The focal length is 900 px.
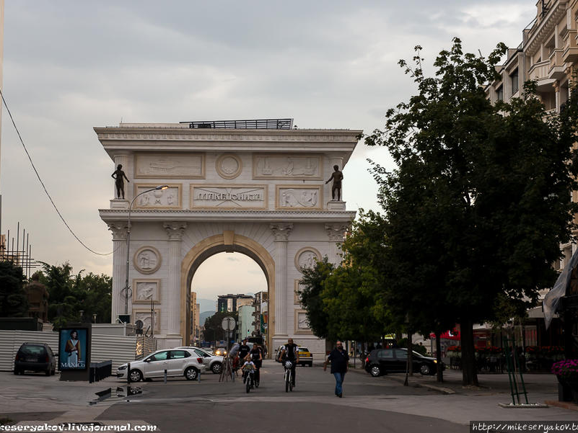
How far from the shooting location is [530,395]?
25319 mm

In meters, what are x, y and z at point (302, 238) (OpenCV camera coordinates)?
(1.07, 1.74, 70.18)

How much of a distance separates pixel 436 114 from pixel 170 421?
625 inches

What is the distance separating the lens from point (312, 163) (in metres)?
70.0

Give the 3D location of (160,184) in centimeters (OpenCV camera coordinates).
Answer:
(-979, -248, 6889)

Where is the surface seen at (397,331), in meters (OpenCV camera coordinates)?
(5.14, 5.45, 42.75)

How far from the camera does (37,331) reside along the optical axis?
4388 cm

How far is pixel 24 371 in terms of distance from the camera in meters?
38.7

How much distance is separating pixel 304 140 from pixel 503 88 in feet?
52.7

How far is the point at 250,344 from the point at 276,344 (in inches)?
989

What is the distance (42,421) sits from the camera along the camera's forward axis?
54.2 feet

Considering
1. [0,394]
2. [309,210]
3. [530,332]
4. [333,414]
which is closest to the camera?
[333,414]

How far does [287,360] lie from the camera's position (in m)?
28.2

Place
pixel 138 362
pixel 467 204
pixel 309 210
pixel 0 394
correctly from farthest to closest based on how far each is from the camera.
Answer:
1. pixel 309 210
2. pixel 138 362
3. pixel 467 204
4. pixel 0 394

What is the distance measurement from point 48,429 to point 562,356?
3248cm

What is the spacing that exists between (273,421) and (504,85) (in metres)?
46.2

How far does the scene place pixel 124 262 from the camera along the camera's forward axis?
6873 cm

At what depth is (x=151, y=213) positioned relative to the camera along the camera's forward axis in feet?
224

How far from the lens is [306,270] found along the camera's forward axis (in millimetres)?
67739

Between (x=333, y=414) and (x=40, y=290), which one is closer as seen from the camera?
(x=333, y=414)

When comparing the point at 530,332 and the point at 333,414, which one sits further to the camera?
the point at 530,332

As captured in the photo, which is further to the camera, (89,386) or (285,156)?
(285,156)

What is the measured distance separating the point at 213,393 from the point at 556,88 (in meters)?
27.4
